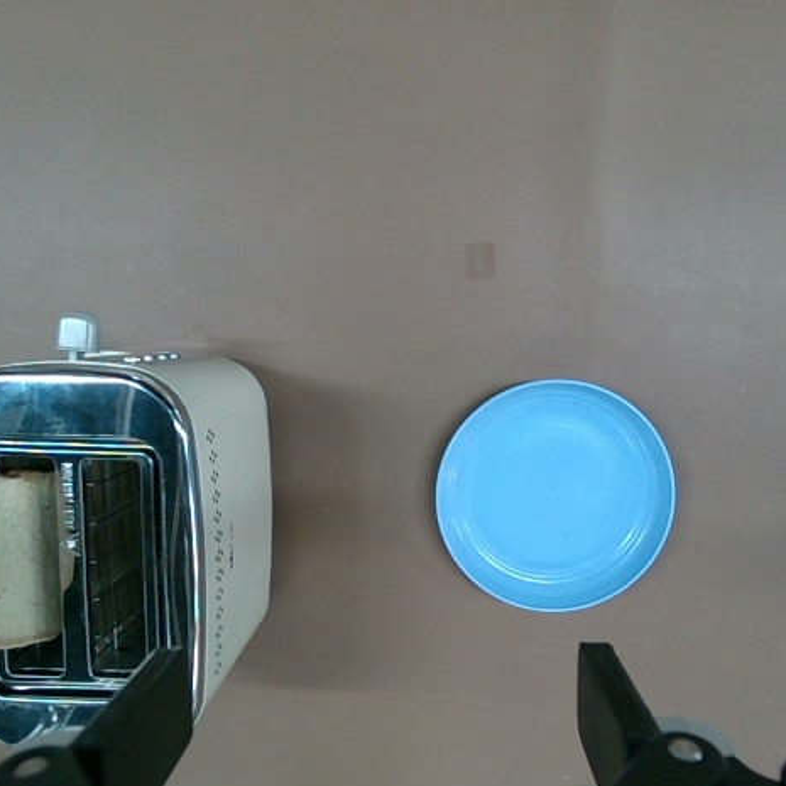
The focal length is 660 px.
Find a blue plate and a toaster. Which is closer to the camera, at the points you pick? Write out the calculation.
Blue plate: pixel (556, 480), depth: about 56.1 cm
Toaster: pixel (151, 440), depth: about 38.1 cm
Comparison: 38.1 < 56.1
Closer: toaster
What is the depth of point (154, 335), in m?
0.557
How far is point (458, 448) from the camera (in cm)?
54.8
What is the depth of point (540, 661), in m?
0.587
